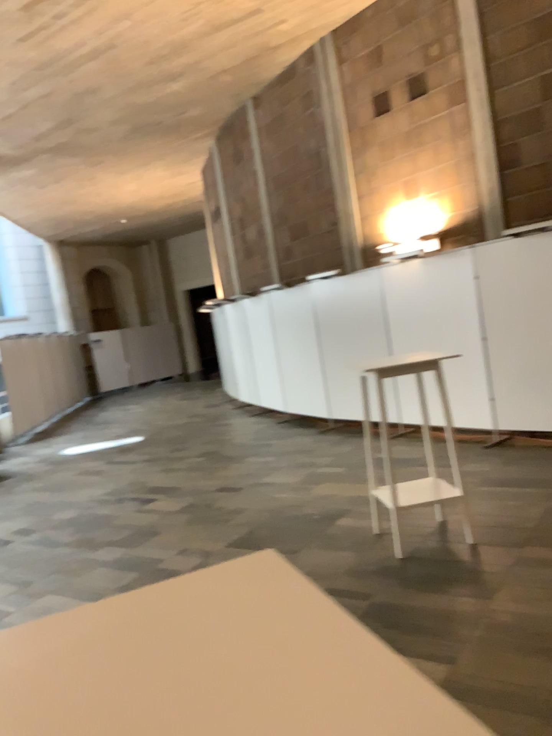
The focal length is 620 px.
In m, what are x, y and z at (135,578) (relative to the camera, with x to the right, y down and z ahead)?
(-0.92, 1.44, 4.08)

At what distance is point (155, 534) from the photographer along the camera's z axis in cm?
478

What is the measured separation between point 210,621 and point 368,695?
276mm

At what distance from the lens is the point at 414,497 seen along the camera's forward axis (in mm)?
4414

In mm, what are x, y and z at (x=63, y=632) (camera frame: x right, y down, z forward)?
(-299, 385, 874)

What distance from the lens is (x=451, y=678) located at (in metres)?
2.50

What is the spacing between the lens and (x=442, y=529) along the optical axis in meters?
4.06

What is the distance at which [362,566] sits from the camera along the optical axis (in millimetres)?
3672

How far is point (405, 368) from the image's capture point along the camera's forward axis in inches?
152

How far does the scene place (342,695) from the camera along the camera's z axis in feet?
2.09

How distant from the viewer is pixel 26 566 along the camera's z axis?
4566mm

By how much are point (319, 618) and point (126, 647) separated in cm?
25

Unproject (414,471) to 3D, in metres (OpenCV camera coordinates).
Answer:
(1.11, 0.89, 4.91)

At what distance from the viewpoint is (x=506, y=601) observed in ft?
10.0
